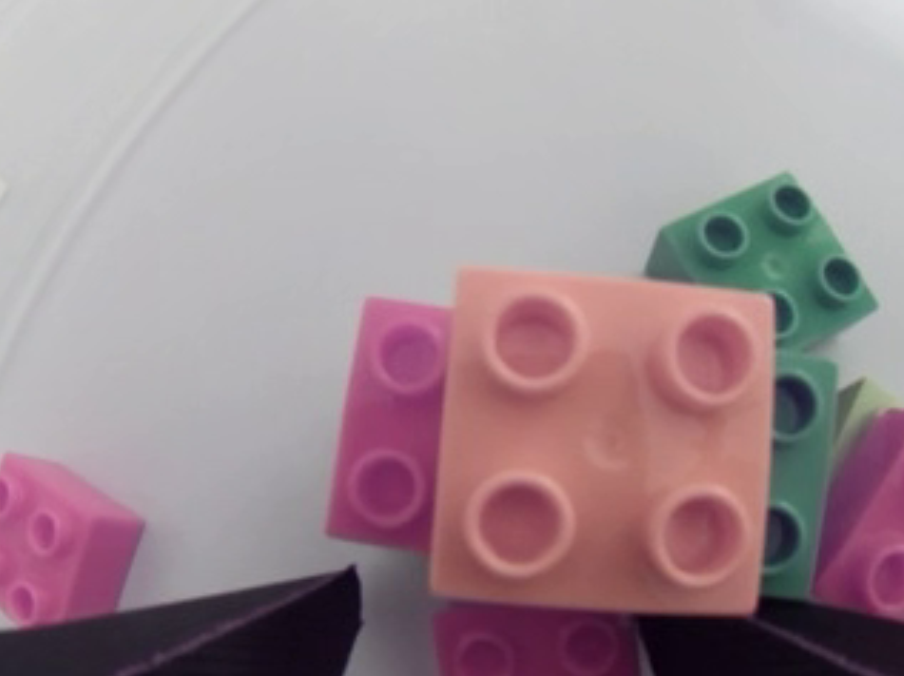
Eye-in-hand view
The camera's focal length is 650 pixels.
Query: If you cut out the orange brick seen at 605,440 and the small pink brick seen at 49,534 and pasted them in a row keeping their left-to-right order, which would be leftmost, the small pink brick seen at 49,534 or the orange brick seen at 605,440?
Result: the small pink brick
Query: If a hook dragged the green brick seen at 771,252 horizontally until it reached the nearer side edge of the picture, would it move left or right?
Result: right
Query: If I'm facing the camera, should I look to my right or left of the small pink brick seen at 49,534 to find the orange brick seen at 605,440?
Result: left
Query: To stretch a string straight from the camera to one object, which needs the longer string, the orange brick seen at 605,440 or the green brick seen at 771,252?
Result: the green brick
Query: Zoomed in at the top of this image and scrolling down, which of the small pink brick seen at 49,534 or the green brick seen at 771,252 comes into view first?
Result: the green brick
